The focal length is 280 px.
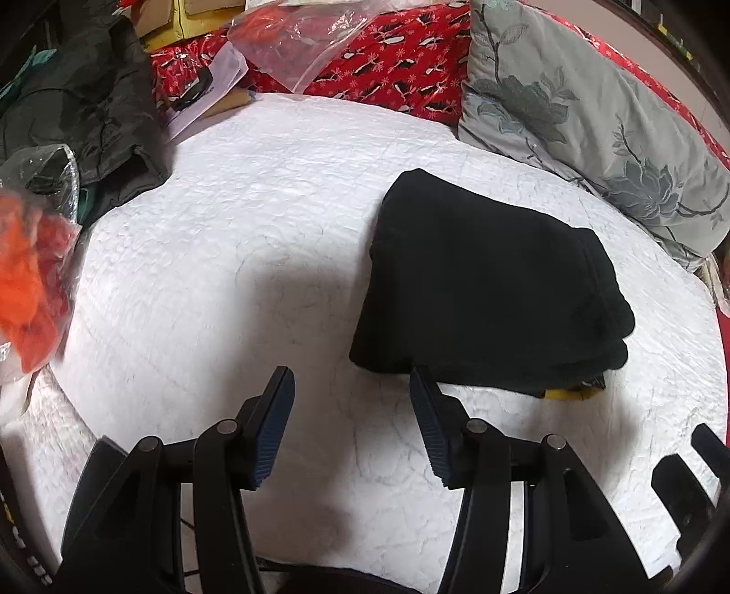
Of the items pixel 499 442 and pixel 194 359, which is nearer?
pixel 499 442

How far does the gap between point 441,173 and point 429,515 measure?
1.015 feet

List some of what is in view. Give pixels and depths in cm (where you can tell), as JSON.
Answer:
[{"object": "red patterned blanket", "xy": [393, 55]}, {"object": "grey floral pillow", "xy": [589, 119]}, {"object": "white quilt", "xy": [256, 220], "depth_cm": 22.8}, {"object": "black pants", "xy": [488, 288], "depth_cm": 14.7}]

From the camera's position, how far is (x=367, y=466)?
13.8cm

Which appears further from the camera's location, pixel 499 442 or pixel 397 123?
pixel 397 123

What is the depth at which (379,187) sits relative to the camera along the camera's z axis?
0.844 feet

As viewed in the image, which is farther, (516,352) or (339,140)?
(339,140)

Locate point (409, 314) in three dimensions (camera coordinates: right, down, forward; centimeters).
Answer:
(2.9, 0.7, 14.0)

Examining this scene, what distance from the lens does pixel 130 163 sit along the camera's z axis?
0.823 ft

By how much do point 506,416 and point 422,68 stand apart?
1.717 ft

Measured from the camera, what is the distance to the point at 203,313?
0.595 feet

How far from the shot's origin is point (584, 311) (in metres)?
0.135

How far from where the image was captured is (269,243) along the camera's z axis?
0.212 m

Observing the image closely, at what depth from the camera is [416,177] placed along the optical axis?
0.620ft

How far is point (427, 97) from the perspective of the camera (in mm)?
398

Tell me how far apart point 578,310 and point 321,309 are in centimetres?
17.1

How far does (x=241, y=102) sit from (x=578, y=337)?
607 millimetres

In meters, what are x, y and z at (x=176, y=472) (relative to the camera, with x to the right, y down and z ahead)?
(-0.053, 0.051, 0.060)
